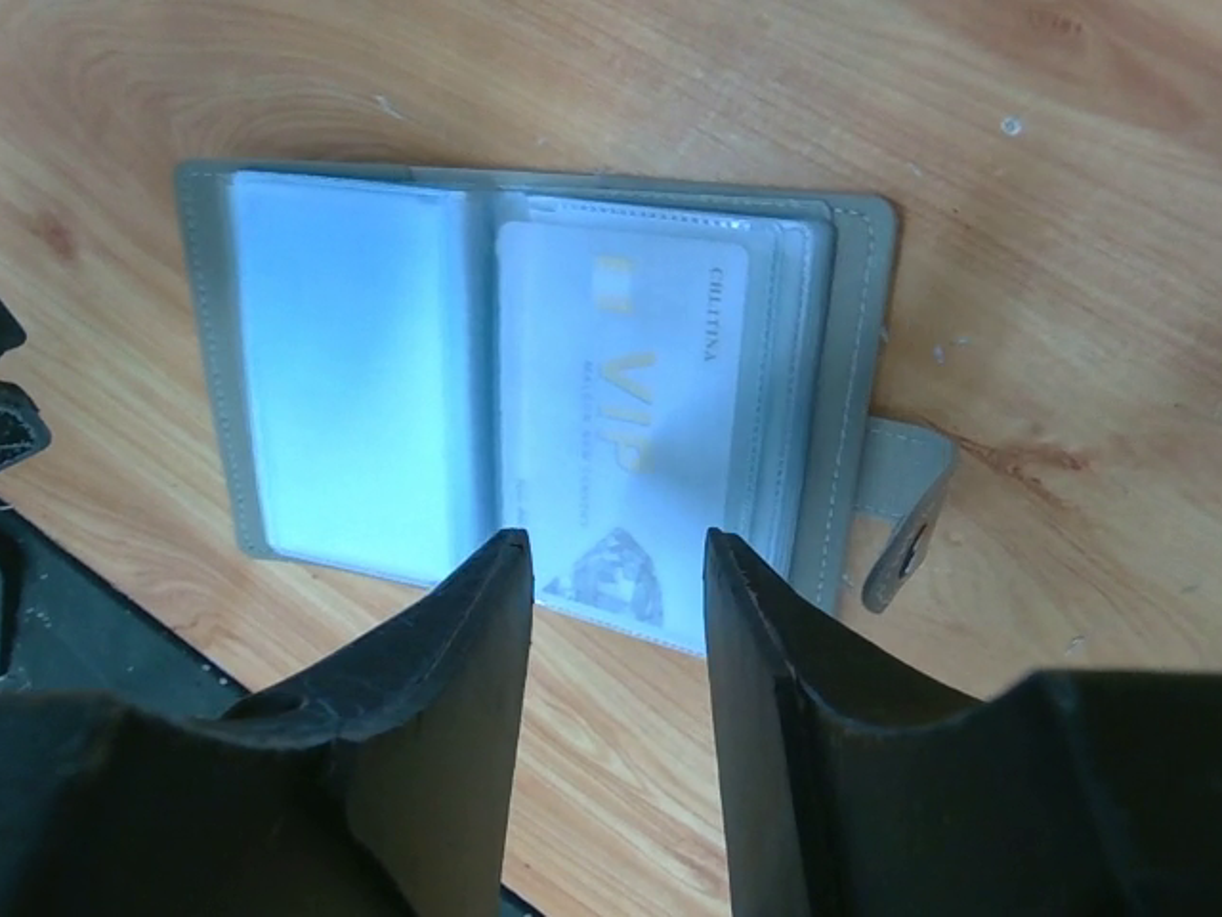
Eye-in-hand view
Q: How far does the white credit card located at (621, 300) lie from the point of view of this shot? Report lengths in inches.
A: The distance from the camera to the white credit card located at (621, 300) is 6.4 inches.
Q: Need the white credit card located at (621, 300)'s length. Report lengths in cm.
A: End to end, the white credit card located at (621, 300) spans about 8.8 centimetres.
